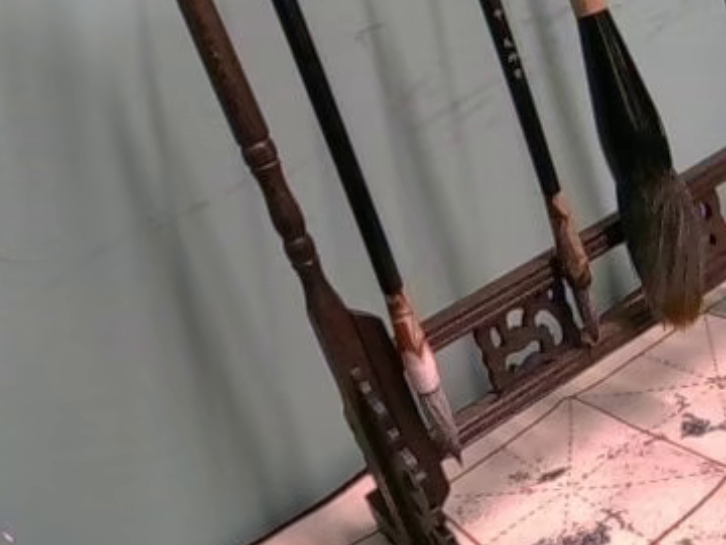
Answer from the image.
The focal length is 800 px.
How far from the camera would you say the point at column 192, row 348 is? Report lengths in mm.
507
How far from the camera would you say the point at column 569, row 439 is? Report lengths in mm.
497
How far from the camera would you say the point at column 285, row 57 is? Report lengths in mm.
484
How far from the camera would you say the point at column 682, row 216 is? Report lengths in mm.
415
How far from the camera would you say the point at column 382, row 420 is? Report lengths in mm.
383
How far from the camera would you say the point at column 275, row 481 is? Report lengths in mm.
549
